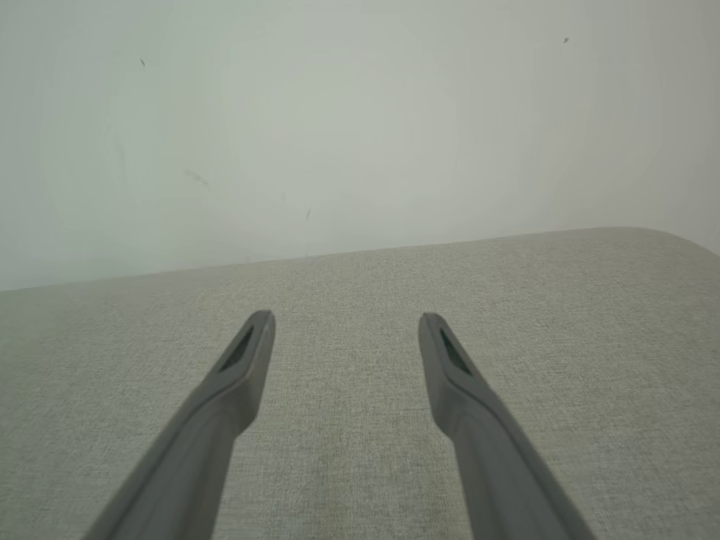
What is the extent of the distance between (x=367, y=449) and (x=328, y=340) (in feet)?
0.318

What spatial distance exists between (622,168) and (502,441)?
2.057 ft

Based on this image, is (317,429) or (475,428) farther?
(317,429)

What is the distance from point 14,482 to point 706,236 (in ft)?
2.860

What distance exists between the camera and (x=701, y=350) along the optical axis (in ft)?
0.756

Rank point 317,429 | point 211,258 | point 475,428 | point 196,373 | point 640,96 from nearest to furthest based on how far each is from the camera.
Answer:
point 475,428, point 317,429, point 196,373, point 640,96, point 211,258

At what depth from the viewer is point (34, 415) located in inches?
9.09

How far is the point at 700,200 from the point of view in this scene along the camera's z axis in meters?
0.562

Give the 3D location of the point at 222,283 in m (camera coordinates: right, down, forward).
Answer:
(-0.147, 0.014, 0.386)

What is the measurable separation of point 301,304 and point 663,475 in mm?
261

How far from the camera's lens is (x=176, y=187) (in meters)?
0.583

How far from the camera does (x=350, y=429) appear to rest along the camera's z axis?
0.200 metres

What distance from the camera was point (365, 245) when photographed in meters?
0.614

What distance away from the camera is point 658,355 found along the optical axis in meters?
0.229

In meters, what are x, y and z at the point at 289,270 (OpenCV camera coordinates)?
(-0.078, 0.001, 0.400)

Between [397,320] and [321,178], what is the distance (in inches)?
13.75

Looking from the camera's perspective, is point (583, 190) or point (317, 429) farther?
point (583, 190)

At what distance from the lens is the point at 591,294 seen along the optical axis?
29.4cm

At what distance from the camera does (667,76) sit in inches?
19.44

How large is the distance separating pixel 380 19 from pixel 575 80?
26.8cm

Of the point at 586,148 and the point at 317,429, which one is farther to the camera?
the point at 586,148

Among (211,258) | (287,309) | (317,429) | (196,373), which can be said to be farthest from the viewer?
(211,258)

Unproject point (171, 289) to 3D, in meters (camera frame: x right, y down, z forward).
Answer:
(-0.200, 0.021, 0.381)
